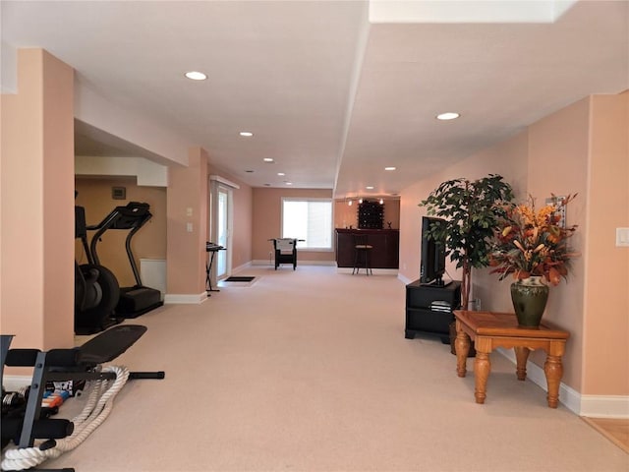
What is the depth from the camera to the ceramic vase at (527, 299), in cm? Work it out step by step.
Edge pixels: (530, 276), (530, 328)
True size parallel to the image plane: about 34.4 cm
Size in the image = 328 - 276 = 52 px
Focal length: about 380 px
Distance = focal length * true size / size in the image = 380 * 34.4 / 52 = 251.4 cm
